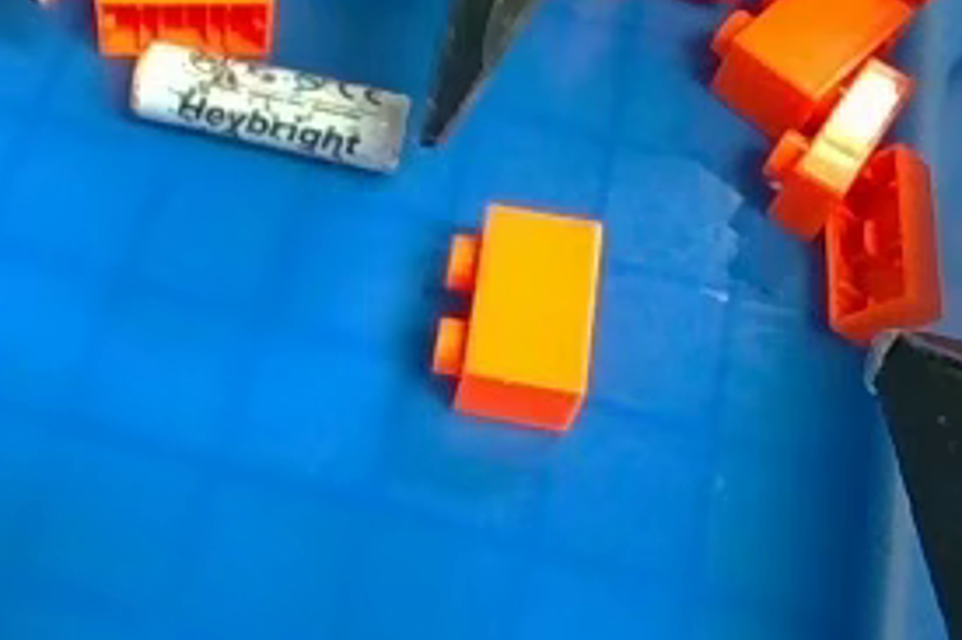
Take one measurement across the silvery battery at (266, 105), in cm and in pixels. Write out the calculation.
Physical size ≈ 4.6 cm
Opposite edges: (130, 76), (407, 137)
Size in the image = √((407 − 130)² + (137 − 76)²) = 284 px
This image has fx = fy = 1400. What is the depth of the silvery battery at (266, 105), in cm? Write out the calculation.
Depth = focal length × physical size / size in the image = 1400 × 4.6 / 284 = 22.7 cm
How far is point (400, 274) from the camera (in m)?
0.223
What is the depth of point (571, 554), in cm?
20.2
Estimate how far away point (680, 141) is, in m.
0.238
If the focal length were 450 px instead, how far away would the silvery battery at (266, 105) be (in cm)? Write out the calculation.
Depth = focal length × physical size / size in the image = 450 × 4.6 / 284 = 7.3 cm
